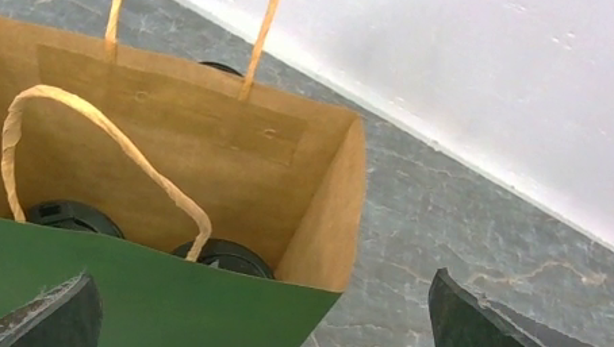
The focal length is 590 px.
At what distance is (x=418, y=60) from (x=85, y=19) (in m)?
0.393

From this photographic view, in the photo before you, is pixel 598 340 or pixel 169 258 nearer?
pixel 169 258

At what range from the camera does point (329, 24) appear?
28.13 inches

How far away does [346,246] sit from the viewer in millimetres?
282

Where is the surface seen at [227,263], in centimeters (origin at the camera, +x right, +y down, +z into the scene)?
(-5.4, 6.2, 39.0)

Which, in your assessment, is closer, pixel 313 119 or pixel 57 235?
pixel 57 235

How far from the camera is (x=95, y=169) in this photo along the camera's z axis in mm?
386

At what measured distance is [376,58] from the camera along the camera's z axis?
2.340 ft

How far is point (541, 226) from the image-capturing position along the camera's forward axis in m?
0.696

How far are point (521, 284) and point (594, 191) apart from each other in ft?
0.497

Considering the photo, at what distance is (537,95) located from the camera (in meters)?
0.653

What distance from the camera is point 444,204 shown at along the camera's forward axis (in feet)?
2.211

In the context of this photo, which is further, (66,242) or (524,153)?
(524,153)

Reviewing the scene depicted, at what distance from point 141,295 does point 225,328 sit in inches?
2.01

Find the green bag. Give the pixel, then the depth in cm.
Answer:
(146,315), 30.7 cm

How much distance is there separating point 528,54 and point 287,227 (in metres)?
0.360

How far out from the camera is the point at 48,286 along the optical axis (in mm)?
292

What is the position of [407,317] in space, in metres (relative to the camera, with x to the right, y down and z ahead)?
(0.098, 0.143, 0.572)
